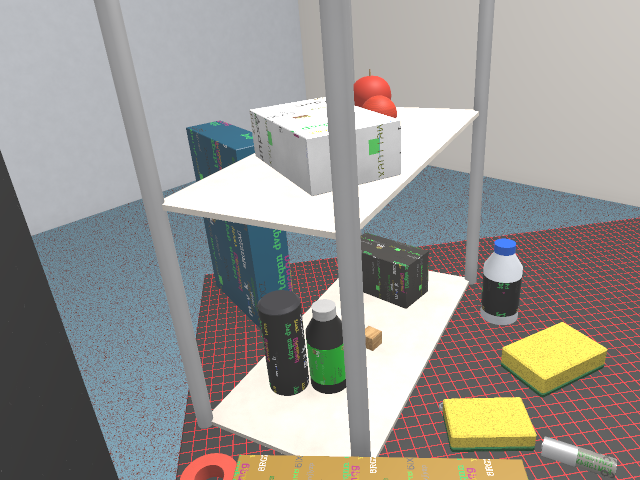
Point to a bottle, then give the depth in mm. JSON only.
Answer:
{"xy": [501, 284], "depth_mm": 750}

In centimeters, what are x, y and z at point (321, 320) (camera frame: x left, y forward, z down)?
(-0.2, 63.0, 9.9)

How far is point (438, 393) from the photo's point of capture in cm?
66.2

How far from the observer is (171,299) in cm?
55.6

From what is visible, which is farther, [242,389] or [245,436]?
[242,389]

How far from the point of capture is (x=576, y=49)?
3015 millimetres

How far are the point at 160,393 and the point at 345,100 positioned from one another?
71.84 inches

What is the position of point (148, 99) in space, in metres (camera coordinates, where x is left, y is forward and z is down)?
(1.242, 3.722, -1.018)

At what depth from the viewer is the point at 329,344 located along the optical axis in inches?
24.90

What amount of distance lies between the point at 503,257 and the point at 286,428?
1.271ft

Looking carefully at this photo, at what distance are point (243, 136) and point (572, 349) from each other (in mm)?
532

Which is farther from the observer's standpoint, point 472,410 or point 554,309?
point 554,309

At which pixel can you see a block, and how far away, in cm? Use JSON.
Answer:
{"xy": [372, 338], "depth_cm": 72.8}

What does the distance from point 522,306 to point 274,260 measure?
1.315 ft

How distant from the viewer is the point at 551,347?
26.63 inches

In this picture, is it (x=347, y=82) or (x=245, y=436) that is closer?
(x=347, y=82)

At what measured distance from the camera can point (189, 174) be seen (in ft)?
13.54

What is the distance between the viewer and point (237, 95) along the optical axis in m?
4.25

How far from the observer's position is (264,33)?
4.27m
